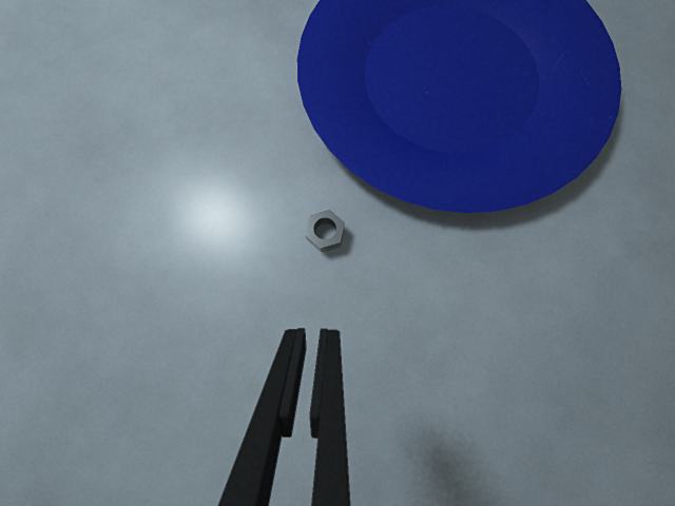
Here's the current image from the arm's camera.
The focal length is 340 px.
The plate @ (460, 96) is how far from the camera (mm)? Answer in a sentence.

The camera is separated from the plate @ (460, 96) by 203 mm.

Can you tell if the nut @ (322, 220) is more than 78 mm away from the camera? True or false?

true

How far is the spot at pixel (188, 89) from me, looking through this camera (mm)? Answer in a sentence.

In this image, the depth of the spot at pixel (188, 89) is roughly 212 mm.

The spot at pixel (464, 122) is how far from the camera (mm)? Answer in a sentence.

The photo places the spot at pixel (464, 122) at a depth of 199 mm.

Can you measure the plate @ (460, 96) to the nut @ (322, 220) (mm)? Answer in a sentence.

The real-world distance between the plate @ (460, 96) and the nut @ (322, 220) is approximately 115 mm.

